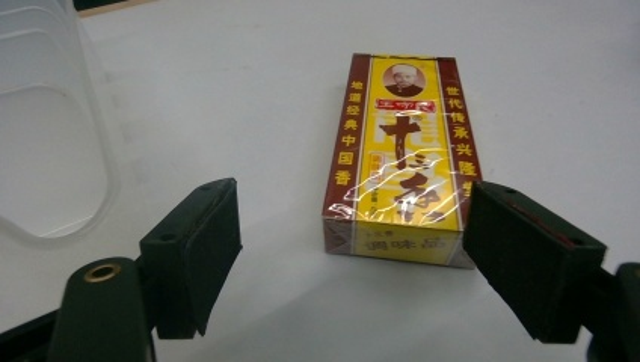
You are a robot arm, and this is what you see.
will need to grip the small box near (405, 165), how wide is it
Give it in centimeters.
5.7 cm
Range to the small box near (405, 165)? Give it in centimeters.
12.9 cm
